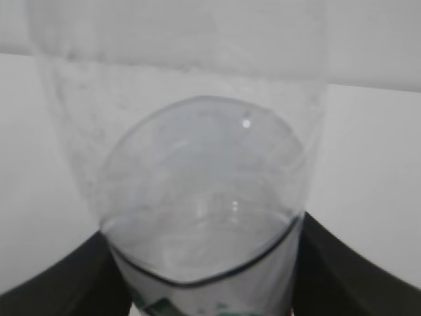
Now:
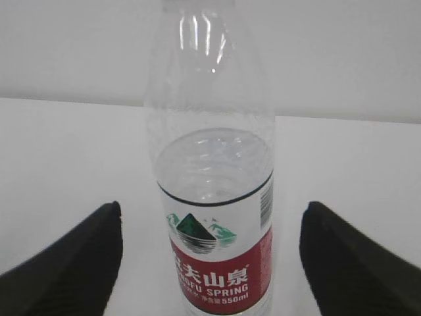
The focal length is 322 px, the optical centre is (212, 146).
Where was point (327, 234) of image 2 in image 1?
on the gripper
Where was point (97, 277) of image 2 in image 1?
on the gripper
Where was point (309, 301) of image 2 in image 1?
hidden
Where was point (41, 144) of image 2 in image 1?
[15, 104]
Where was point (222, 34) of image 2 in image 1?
out of view
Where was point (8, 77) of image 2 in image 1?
out of view
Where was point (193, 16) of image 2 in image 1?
out of view
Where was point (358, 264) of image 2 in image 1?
on the gripper
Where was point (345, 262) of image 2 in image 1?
on the gripper
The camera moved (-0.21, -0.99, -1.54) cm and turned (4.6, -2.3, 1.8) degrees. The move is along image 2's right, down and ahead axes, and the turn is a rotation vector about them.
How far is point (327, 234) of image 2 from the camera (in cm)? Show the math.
Same point in image 1: it moves with the camera, so can't triangulate
Depth by eye ~ 9.5 cm
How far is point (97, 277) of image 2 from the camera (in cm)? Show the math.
Same point in image 1: it moves with the camera, so can't triangulate
Depth by eye ~ 9.7 cm
